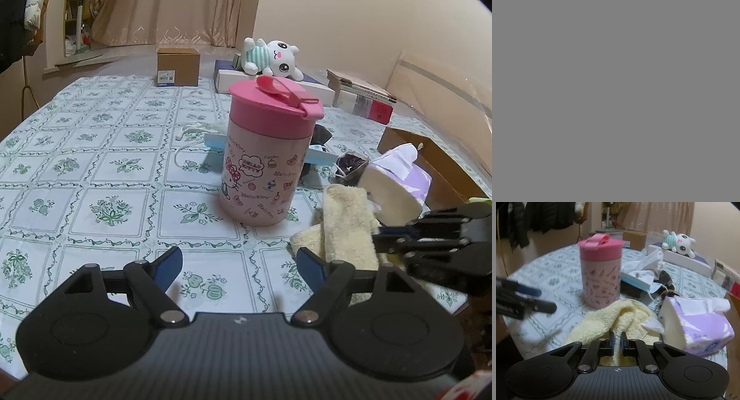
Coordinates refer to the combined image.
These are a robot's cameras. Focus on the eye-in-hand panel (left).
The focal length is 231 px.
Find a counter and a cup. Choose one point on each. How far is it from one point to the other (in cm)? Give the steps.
Counter: at (123, 191), depth: about 25.4 cm
Cup: at (265, 154), depth: about 19.9 cm
Gap across the image: about 16.6 cm
Depth gap = 25.4 - 19.9 = 5.5 cm
Straight-line distance = sqrt(gap across the image^2 + depth gap^2) = sqrt(16.6^2 + 5.5^2) = 17.5 cm
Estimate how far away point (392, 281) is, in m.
0.07
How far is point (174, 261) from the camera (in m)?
0.13
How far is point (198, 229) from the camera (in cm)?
23.2
